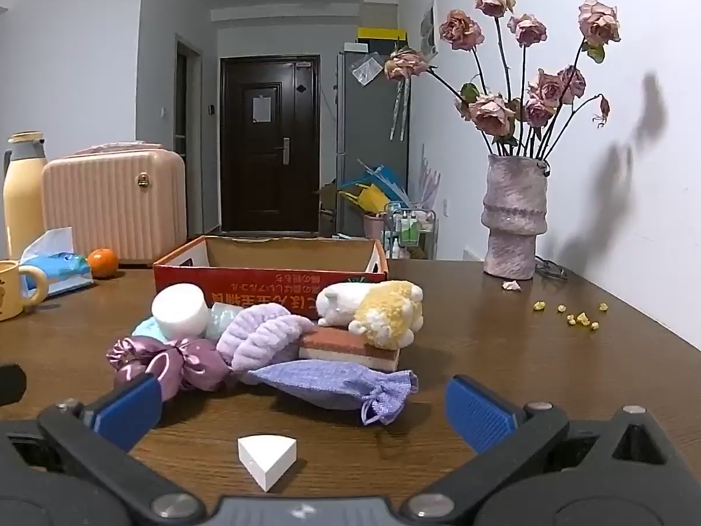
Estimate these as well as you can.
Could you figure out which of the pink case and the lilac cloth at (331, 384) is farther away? The pink case.
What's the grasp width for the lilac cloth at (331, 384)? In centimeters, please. Approximately 4.3 centimeters.
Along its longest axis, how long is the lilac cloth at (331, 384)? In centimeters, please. Approximately 13.2 centimeters.
